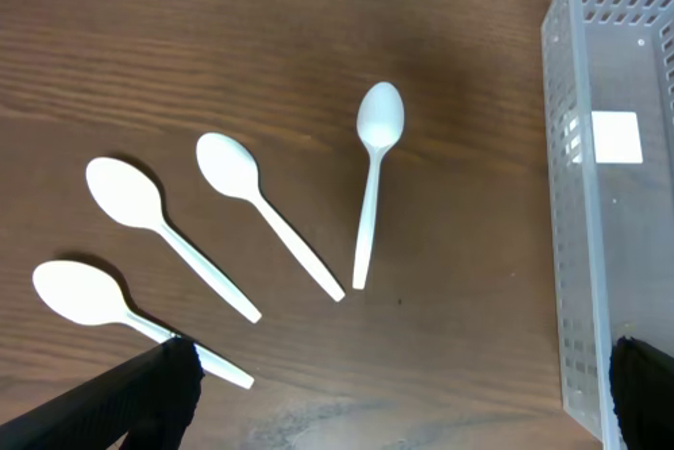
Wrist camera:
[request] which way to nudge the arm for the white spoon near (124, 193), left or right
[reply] left
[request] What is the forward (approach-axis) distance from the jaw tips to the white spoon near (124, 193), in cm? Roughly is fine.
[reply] 23
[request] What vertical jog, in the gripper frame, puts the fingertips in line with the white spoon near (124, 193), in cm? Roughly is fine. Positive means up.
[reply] -6
